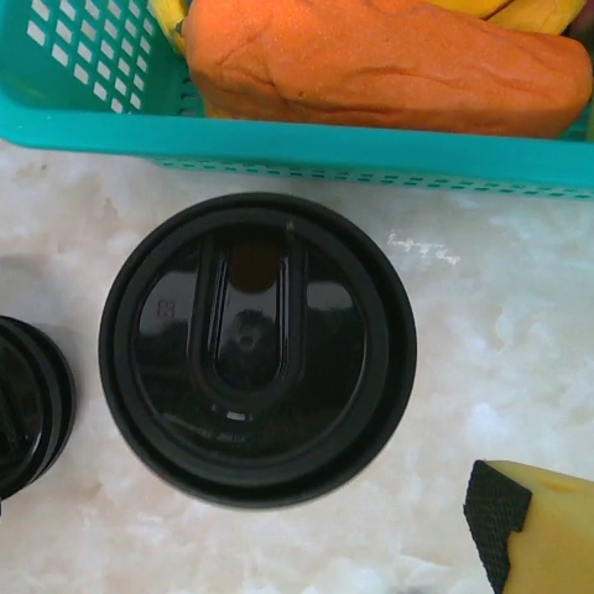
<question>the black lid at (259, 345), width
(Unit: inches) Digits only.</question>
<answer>3.4</answer>
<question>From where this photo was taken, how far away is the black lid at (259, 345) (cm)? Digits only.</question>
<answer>12.4</answer>
